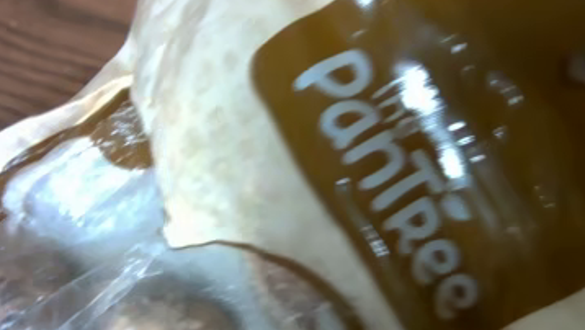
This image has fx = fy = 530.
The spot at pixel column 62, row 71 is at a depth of 17.0 centimetres.
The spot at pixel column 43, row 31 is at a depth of 17.1 centimetres.
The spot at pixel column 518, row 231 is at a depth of 9.1 centimetres.
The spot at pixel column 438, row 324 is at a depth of 9.6 centimetres.
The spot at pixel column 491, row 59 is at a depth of 9.2 centimetres.
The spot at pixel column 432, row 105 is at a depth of 9.3 centimetres.
